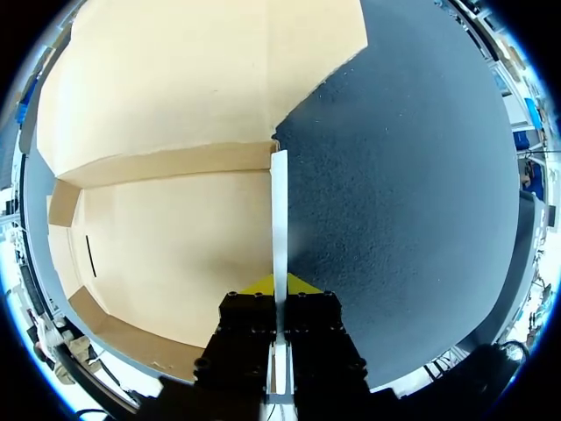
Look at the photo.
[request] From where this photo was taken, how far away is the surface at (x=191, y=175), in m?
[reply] 0.097 metres
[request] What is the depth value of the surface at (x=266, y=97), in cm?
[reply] 9.7 centimetres
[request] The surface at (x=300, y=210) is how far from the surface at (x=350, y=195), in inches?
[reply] 1.2 inches
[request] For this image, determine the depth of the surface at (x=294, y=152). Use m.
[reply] 0.101 metres
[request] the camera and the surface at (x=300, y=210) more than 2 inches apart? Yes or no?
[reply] Yes
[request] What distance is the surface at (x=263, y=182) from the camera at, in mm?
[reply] 99 millimetres
